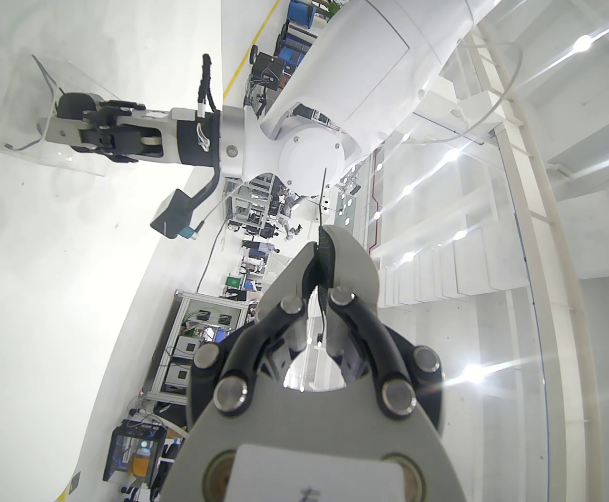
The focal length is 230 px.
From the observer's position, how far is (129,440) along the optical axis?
2085mm

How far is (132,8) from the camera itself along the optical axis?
0.831 feet

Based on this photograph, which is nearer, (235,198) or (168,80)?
(168,80)

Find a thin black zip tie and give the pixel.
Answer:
(323, 189)

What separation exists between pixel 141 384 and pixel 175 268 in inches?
56.02

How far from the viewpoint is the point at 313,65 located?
0.200 meters

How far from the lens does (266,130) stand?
0.783 feet

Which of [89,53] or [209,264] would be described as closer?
[89,53]

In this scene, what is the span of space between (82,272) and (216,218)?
3.955 metres

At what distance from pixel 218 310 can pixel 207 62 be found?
3.380m

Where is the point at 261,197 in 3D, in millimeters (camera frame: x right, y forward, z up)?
(-922, 4237, 805)

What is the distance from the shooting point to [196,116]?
0.698 feet

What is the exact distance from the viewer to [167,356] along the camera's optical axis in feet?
9.292

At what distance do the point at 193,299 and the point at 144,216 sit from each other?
3.073 m

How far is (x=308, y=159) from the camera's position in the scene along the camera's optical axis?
0.239m

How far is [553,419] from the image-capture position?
4.756 ft

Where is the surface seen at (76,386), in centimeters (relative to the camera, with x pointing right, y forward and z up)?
(-41.7, 35.0, -25.5)

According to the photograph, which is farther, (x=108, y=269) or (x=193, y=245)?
(x=193, y=245)
